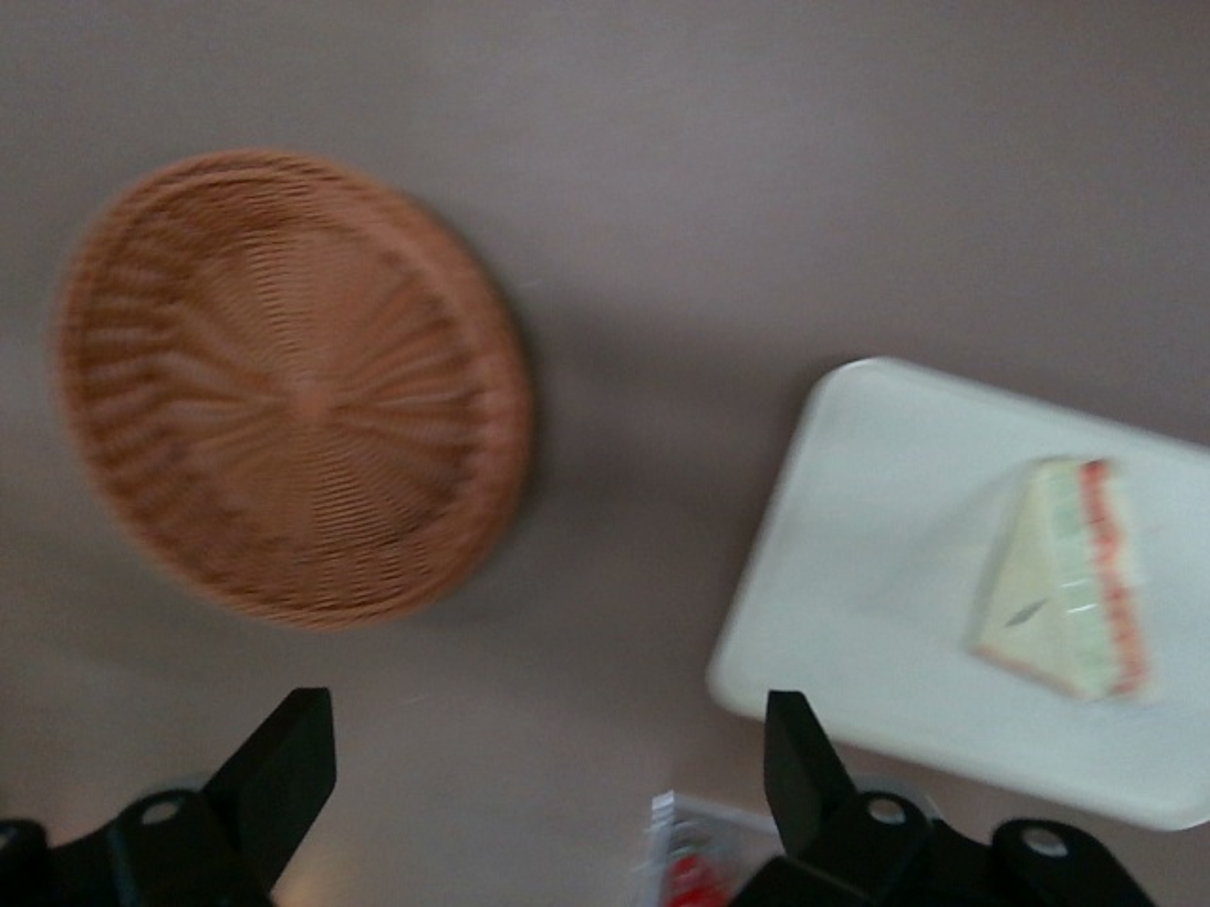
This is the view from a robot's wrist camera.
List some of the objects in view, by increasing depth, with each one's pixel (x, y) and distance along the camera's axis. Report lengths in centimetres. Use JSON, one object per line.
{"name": "brown wicker basket", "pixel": [295, 388], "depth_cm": 47.8}
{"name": "white tray", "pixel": [857, 596], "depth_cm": 50.2}
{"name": "clear plastic package", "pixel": [702, 853], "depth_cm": 55.2}

